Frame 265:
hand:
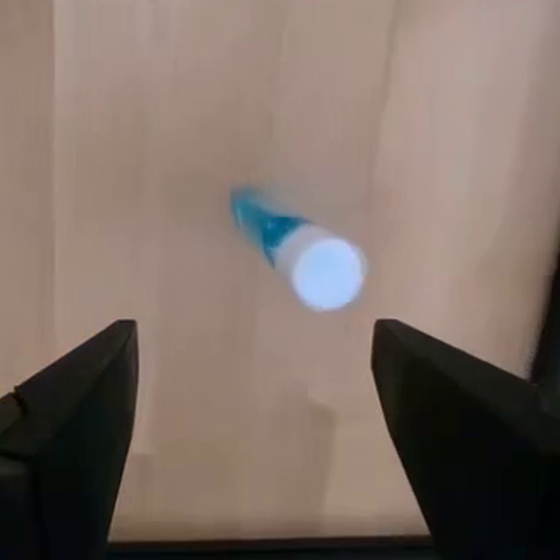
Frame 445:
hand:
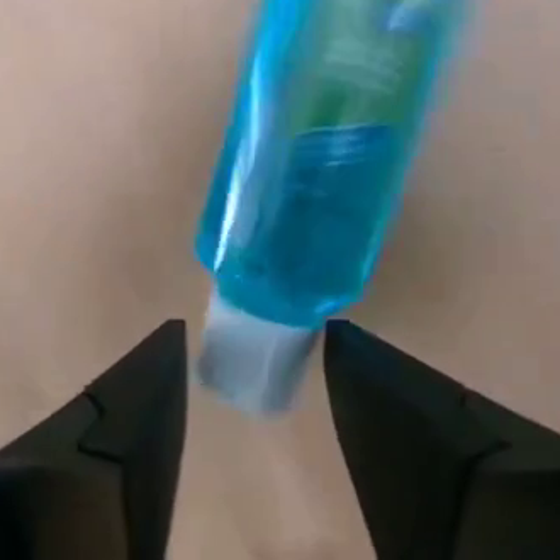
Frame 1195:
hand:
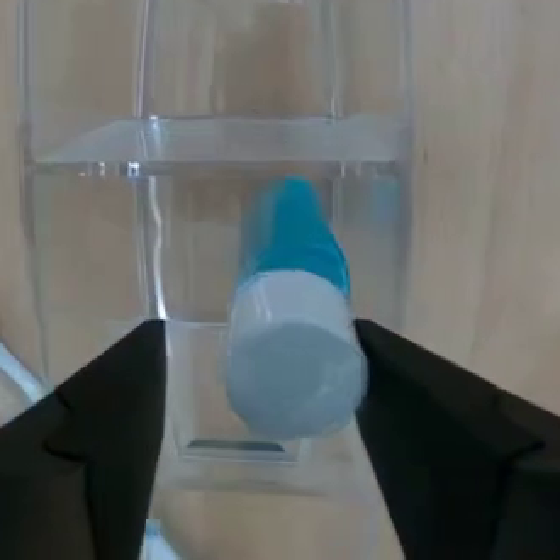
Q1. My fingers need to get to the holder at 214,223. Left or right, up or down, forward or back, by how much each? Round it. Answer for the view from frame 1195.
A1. Left by 0 inches, up by 0 inches, forward by 3 inches

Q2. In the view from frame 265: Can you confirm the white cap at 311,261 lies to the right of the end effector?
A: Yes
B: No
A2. A: Yes

